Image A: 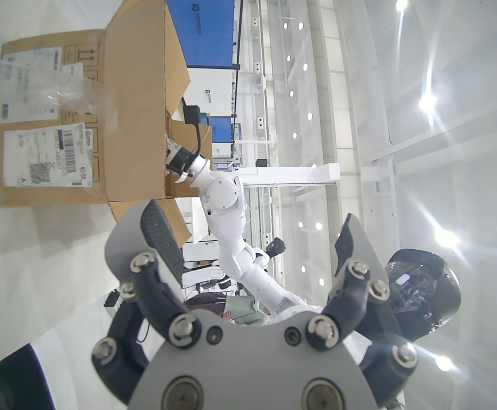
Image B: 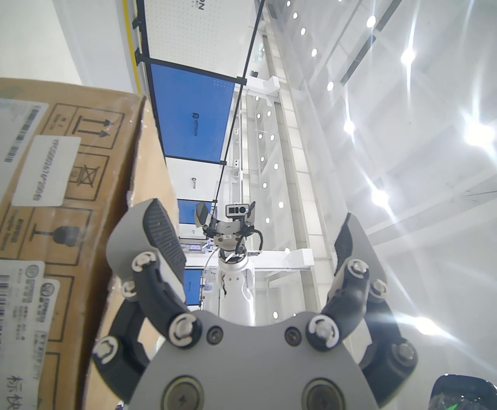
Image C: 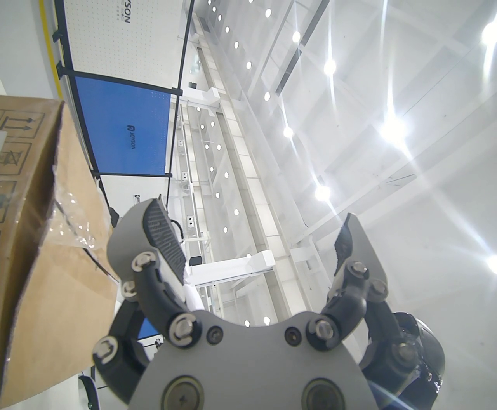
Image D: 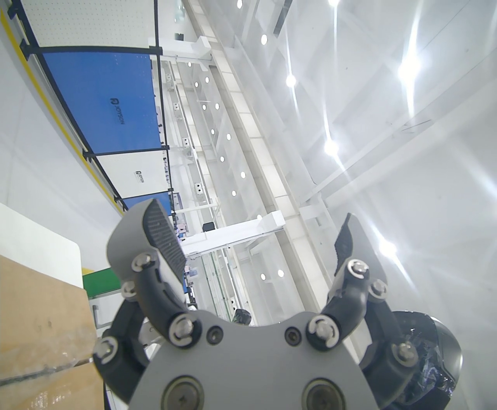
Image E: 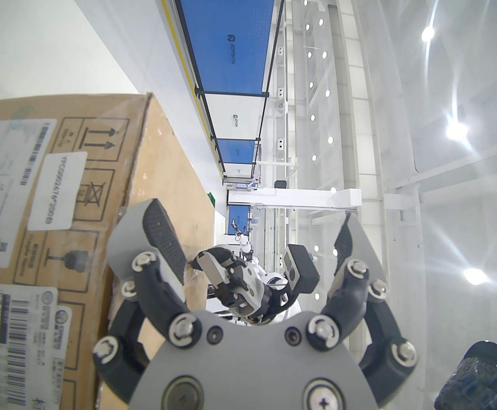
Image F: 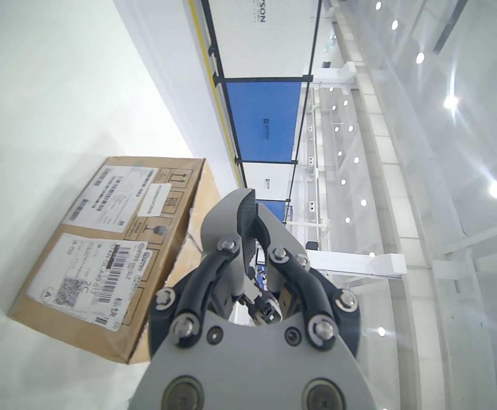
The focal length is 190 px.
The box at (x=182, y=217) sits 22.0 centimeters from the camera.
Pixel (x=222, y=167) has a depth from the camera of 282.6 centimeters.
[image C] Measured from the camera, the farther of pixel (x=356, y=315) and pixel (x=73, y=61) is pixel (x=73, y=61).
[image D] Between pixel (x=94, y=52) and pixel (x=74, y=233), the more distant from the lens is pixel (x=74, y=233).
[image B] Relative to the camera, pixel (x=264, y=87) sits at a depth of 697.4 centimeters.
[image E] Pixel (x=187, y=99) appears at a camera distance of 248.3 centimeters.
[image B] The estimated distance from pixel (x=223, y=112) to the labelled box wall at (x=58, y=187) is 255.0 centimeters.
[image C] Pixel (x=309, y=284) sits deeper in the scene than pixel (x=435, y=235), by 214.6 centimeters.
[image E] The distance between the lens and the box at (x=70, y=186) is 10.4 centimeters.
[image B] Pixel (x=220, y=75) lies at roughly 198.1 centimeters from the camera.
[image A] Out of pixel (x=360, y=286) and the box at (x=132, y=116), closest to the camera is pixel (x=360, y=286).
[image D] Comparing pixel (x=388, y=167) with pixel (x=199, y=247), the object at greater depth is pixel (x=199, y=247).
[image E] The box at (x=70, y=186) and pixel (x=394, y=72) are 601.3 centimeters apart.
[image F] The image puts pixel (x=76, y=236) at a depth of 21.3 centimeters.
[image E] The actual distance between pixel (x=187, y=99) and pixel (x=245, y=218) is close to 480.2 centimeters.
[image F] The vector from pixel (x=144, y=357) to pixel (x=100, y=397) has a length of 25.6 centimeters.
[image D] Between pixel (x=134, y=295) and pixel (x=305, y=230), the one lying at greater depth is pixel (x=305, y=230).
